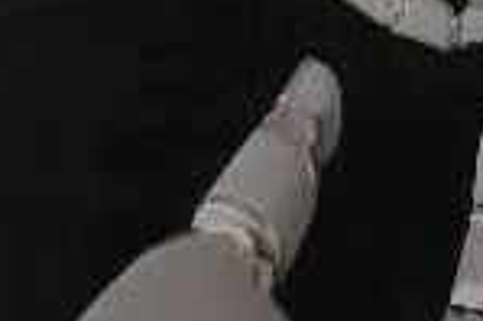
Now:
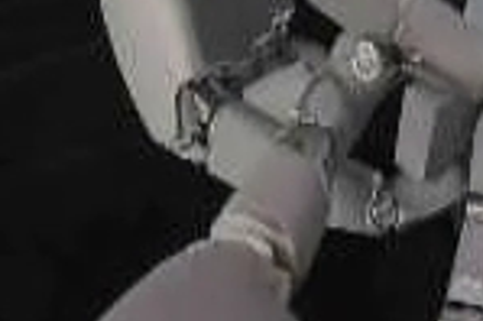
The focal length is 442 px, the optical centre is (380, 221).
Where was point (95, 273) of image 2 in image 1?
[169, 176]
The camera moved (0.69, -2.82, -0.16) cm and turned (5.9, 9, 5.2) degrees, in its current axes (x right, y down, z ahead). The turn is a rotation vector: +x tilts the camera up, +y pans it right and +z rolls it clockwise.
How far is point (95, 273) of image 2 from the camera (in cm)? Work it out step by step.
Match in image 1: (169, 176)
Lens distortion: too large to triangulate
Depth by eye ≈ 71.8 cm
